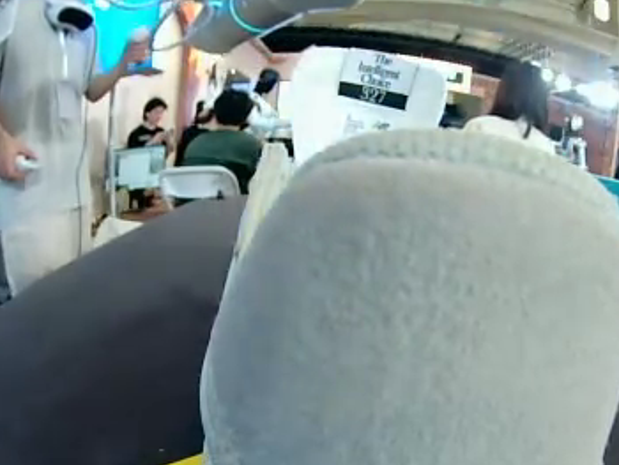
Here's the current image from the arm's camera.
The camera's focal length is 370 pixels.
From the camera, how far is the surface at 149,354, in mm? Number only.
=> 212
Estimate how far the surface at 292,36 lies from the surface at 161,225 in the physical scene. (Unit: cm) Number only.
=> 648.0
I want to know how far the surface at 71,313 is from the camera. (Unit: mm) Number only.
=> 265
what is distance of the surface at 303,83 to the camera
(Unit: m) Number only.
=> 0.177
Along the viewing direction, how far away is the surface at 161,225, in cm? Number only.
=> 57.7
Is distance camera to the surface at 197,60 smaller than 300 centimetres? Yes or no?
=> no
